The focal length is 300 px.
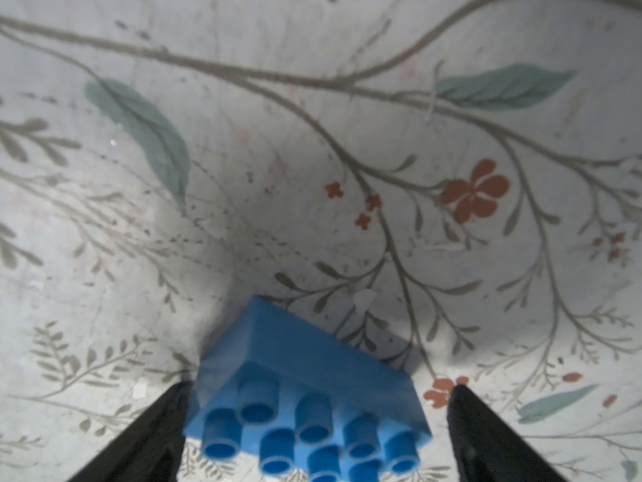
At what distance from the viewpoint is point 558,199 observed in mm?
77

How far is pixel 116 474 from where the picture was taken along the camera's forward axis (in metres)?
0.065

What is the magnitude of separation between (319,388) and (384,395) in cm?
2.5

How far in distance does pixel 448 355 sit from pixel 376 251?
0.051 m

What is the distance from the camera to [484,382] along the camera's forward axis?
0.374 feet

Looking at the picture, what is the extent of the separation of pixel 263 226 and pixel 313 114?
0.027m

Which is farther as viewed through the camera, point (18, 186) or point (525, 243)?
point (525, 243)

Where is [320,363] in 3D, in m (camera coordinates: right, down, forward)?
(0.000, 0.030, 0.082)

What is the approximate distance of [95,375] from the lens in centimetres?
9.1

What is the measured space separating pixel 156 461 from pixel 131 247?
52 mm

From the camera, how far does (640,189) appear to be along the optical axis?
78 millimetres

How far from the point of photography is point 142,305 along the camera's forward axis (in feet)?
0.263

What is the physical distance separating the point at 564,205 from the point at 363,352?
68 mm

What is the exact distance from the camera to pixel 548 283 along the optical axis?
0.092 meters

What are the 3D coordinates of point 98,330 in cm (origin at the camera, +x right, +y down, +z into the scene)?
(-6.1, 2.3, 8.3)

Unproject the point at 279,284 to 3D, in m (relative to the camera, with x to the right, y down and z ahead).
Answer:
(-0.011, 0.011, 0.082)

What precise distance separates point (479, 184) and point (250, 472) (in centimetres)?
13.5

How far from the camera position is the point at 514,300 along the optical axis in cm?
9.4

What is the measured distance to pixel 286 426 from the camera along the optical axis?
80 millimetres

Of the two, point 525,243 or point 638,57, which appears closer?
point 638,57
